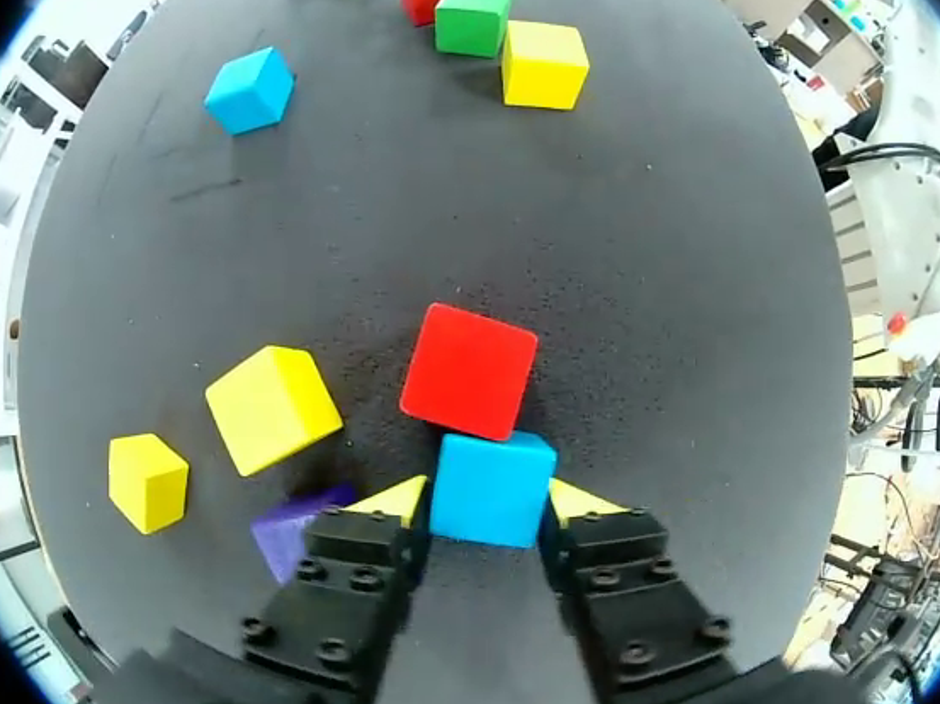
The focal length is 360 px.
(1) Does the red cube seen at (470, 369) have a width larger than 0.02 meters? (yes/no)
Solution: yes
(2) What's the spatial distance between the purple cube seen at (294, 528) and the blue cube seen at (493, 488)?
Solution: 0.060 meters
